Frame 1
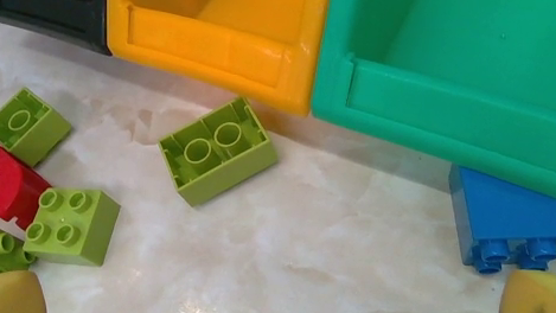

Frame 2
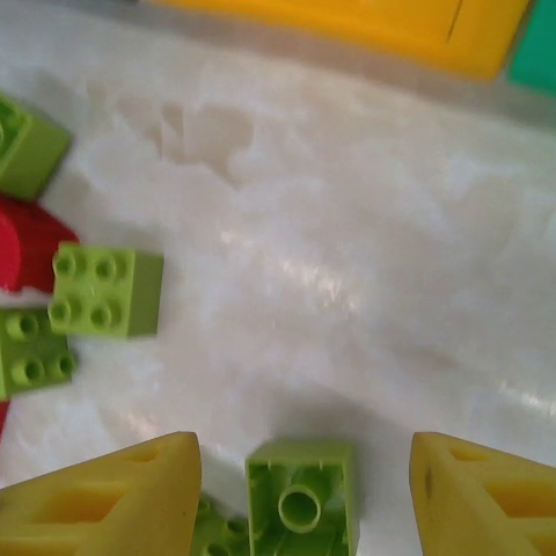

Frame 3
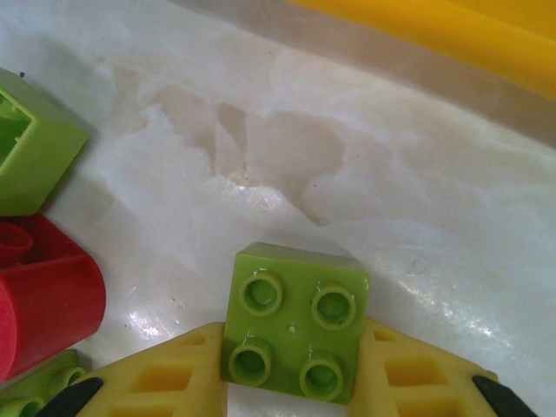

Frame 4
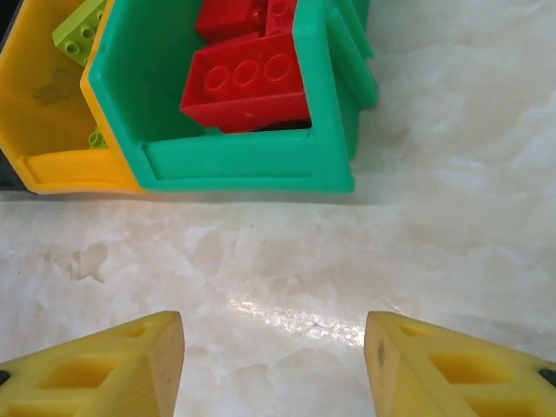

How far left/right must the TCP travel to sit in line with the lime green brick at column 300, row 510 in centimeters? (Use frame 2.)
Around 0.1 cm to the left.

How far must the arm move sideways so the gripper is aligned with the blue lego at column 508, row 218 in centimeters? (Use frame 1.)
I'd say 8.2 cm to the right.

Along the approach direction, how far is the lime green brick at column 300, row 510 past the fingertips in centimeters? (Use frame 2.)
Estimated 2.8 cm.

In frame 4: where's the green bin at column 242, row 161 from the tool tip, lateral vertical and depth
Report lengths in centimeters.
1.3 cm to the left, 0.5 cm up and 9.5 cm forward, relative to the hand.

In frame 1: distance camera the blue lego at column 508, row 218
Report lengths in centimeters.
Looks like 16.2 cm.

